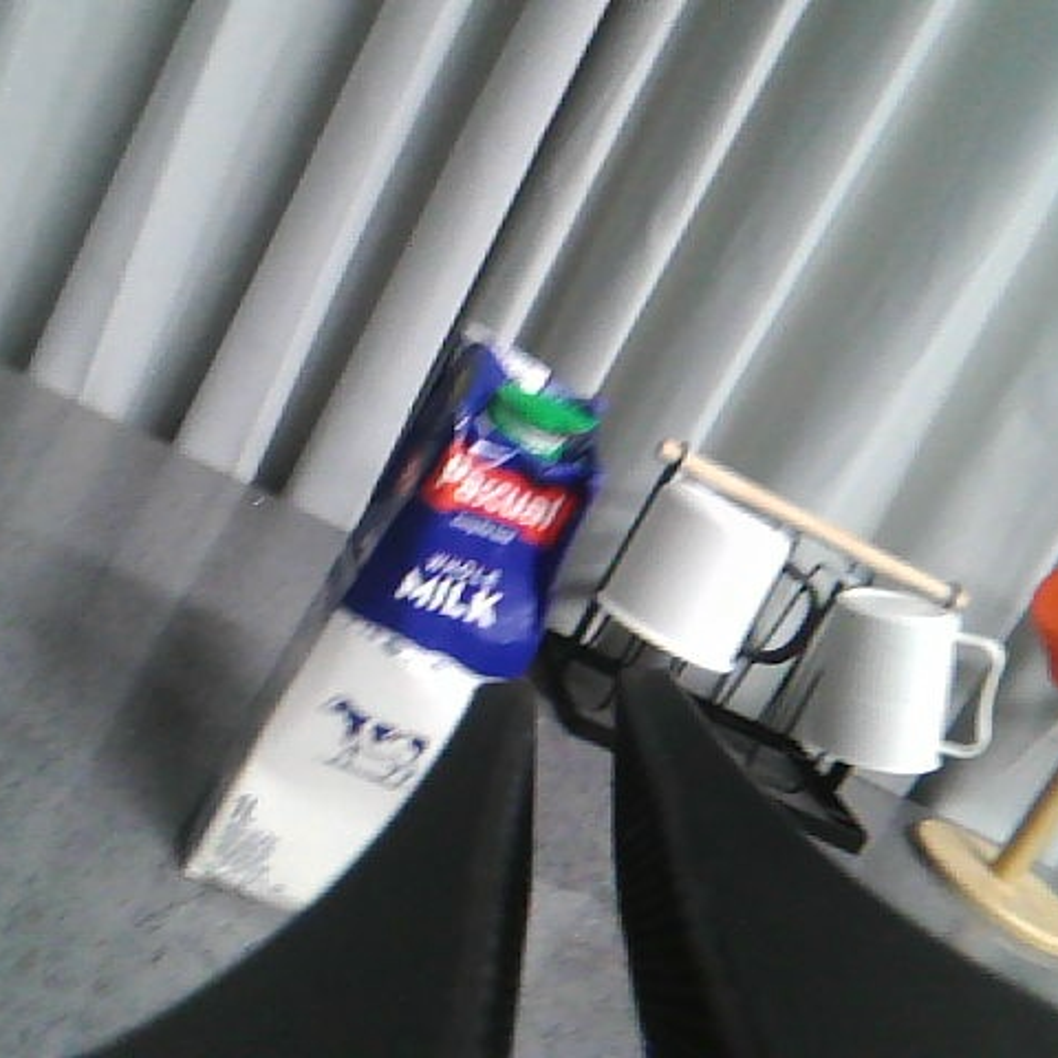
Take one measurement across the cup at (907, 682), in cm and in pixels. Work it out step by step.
Real size: about 10.9 cm
Endpoints: (880, 770), (932, 604)
Size in the image = sqrt((932 - 880)^2 + (770 - 604)^2) = 174 px
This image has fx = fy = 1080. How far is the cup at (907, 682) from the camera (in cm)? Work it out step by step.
Distance = focal length * real size / size in the image = 1080 * 10.9 / 174 = 67.7 cm
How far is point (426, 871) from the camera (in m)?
0.077
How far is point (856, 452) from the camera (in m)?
0.828
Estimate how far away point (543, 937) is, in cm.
43.6
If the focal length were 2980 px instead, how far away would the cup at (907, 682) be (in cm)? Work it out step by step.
Distance = focal length * real size / size in the image = 2980 * 10.9 / 174 = 186.7 cm
